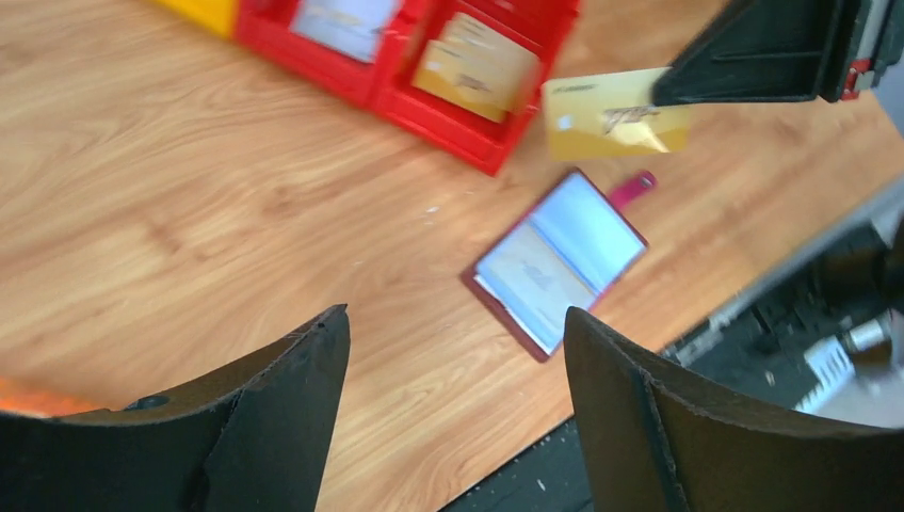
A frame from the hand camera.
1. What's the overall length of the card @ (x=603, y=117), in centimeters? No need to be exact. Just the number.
8
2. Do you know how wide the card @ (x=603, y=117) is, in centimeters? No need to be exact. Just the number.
5
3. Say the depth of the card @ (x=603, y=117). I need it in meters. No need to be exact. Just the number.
0.28
